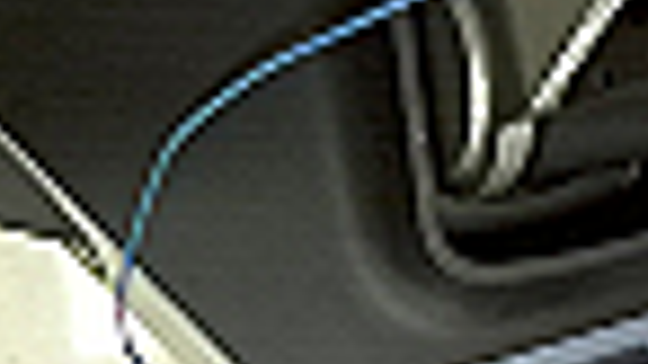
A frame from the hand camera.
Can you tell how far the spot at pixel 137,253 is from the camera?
40.0 centimetres
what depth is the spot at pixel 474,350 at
44.2 centimetres
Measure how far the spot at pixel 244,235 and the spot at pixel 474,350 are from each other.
14.3 centimetres
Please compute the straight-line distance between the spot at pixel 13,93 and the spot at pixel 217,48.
9.4 centimetres
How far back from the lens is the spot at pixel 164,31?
40.8 centimetres
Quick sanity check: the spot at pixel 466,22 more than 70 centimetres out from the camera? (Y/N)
N
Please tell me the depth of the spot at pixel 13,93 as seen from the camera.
39.8 centimetres
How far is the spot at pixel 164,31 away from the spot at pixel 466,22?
14.8 centimetres
